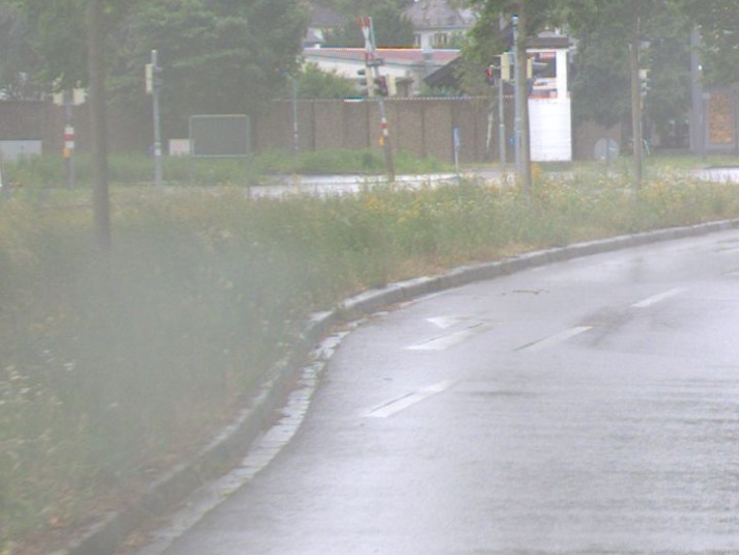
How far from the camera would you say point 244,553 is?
12.5m

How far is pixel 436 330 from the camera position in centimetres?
2566

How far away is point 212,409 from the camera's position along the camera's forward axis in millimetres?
16451

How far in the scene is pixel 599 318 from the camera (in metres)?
27.1

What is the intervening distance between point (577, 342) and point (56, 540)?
45.4 feet

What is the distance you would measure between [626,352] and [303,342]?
3.89 metres

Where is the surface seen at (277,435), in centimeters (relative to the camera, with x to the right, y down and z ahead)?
(-42, 72, 1655)

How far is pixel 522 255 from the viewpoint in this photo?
35335 mm

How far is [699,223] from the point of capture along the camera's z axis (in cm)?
4621

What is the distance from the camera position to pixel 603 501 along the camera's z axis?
14247 millimetres

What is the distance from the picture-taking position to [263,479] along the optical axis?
14770mm

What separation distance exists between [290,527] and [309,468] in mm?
2359

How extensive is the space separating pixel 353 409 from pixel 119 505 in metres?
5.68

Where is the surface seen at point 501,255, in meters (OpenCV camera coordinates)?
(1.29, -0.22, 34.92)

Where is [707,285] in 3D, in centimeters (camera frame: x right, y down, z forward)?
(305, 8, 3209)

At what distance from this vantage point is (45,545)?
1146cm

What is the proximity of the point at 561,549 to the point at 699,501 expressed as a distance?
6.07 ft
